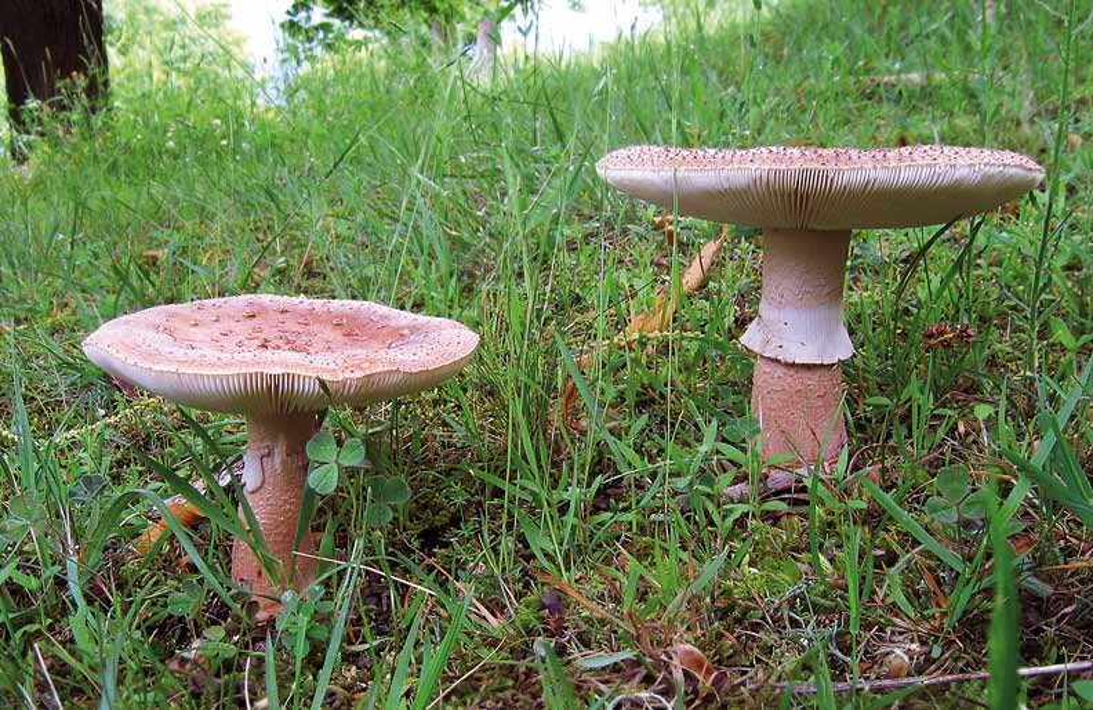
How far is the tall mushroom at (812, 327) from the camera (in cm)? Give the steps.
Edges: (595, 171), (1045, 173)
Physical size ~ 15.3 cm
Size in the image = sqrt((1045 - 595)**2 + (173 - 171)**2) = 450 px
Focal length ~ 860 px
Distance = focal length * physical size / size in the image = 860 * 15.3 / 450 = 29.2 cm
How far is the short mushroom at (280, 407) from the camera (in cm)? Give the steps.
Edges: (83, 350), (478, 338)
Physical size ~ 12.4 cm
Size in the image = sqrt((478 - 83)**2 + (350 - 338)**2) = 395 px
Distance = focal length * physical size / size in the image = 860 * 12.4 / 395 = 27.0 cm
